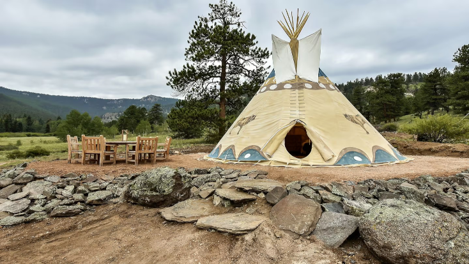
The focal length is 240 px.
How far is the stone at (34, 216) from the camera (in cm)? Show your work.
Opposite edges: (25, 219), (47, 216)
True span ≈ 35.0 cm
Span in the image = √((47 − 25)² + (219 − 216)²) = 22 px
Depth = focal length × true span ÷ span in the image = 240 × 35.0 ÷ 22 = 381.8 cm
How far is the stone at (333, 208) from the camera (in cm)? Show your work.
Opposite edges: (321, 205), (343, 208)
True span ≈ 31.4 cm
Span in the image = √((343 − 321)² + (208 − 205)²) = 22 px
Depth = focal length × true span ÷ span in the image = 240 × 31.4 ÷ 22 = 342.5 cm
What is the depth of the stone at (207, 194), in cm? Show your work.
Opposite edges: (198, 193), (215, 190)
True span ≈ 29.8 cm
Span in the image = √((215 − 198)² + (193 − 190)²) = 17 px
Depth = focal length × true span ÷ span in the image = 240 × 29.8 ÷ 17 = 420.7 cm
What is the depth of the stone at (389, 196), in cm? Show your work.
Opposite edges: (379, 197), (400, 195)
True span ≈ 33.7 cm
Span in the image = √((400 − 379)² + (197 − 195)²) = 21 px
Depth = focal length × true span ÷ span in the image = 240 × 33.7 ÷ 21 = 385.1 cm
